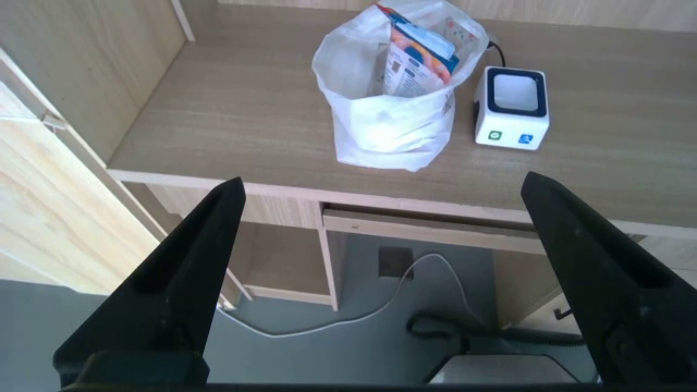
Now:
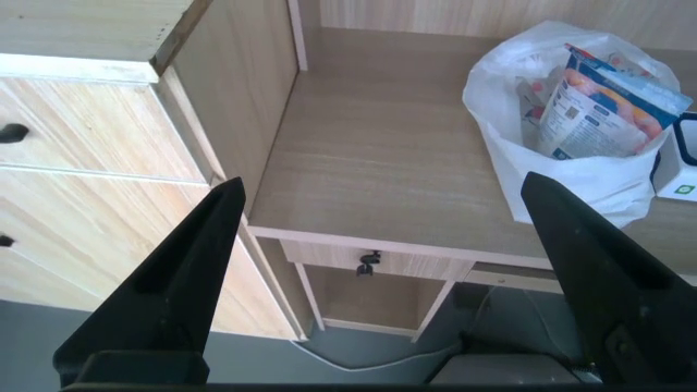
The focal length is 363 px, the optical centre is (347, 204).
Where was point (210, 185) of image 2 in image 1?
[40, 121]
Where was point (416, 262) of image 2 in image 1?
[272, 207]
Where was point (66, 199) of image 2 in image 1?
out of view
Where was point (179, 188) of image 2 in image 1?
[16, 124]
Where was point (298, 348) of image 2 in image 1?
[228, 318]
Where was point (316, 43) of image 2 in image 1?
[207, 17]
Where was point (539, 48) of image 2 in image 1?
hidden
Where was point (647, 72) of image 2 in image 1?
[470, 33]
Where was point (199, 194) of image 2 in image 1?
[39, 130]
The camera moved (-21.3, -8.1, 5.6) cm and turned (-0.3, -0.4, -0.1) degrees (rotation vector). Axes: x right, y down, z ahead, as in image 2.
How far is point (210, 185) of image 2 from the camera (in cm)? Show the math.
Match in image 1: (40, 121)
Lens distortion: small
Corrected for the turn = (40, 121) rotated by (0.3, 0.4, 0.1) degrees = (44, 119)
Parallax in x = 44 - 210 = -166 px
Pixels from centre = 44 - 347 = -303 px
Depth = (focal length * move right - pixels from centre * move ahead) / parallax = (363 * (-21.3) - (-303) * 5.6) / (-166) = (-7731.9 - (-1696.8)) / (-166) = -6035.1 / (-166) = 36.4 cm
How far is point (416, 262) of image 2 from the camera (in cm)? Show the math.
Match in image 1: (272, 207)
Lens distortion: small
Corrected for the turn = (272, 207) rotated by (0.3, 0.4, 0.1) degrees = (275, 205)
Parallax in x = 275 - 416 = -141 px
Pixels from centre = 275 - 347 = -72 px
Depth = (focal length * move right - pixels from centre * move ahead) / parallax = (363 * (-21.3) - (-72) * 5.6) / (-141) = (-7731.9 - (-403.2)) / (-141) = -7328.7 / (-141) = 52.0 cm
